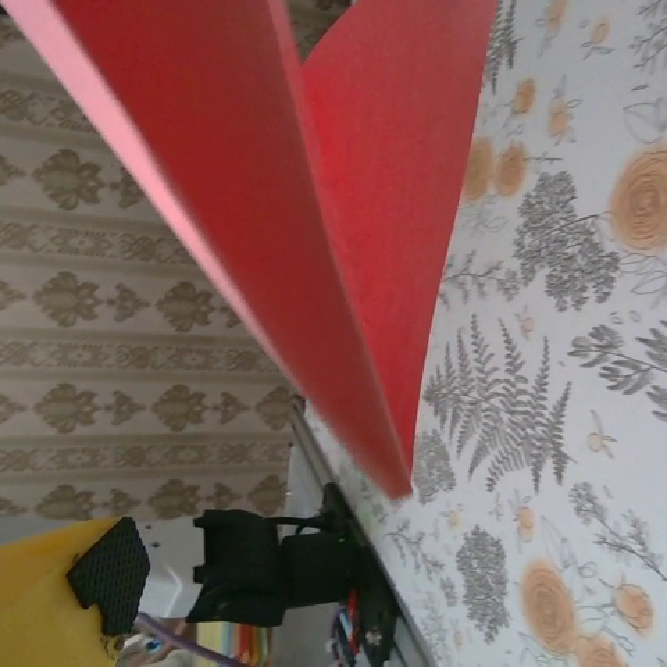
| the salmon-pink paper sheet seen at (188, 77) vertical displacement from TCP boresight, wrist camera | up: 0.072 m |
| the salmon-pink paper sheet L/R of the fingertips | left |
